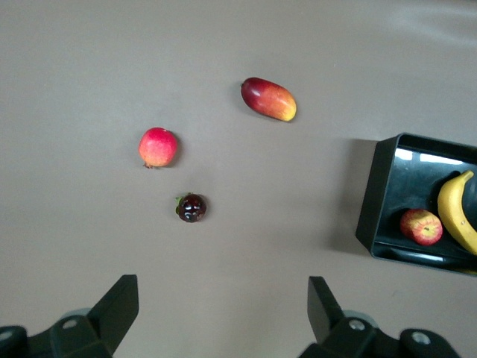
I need the actual distance from the box at [411, 167] to the pinkish-red round fruit at [158, 145], not the on-screen one. Round it.
54 cm
Set the gripper width for the pinkish-red round fruit at [158, 145]: how wide is it? Round it.
8 cm
How wide is the elongated red-yellow fruit at [270, 100], so I know how far to open the claw? Round it.
6 cm
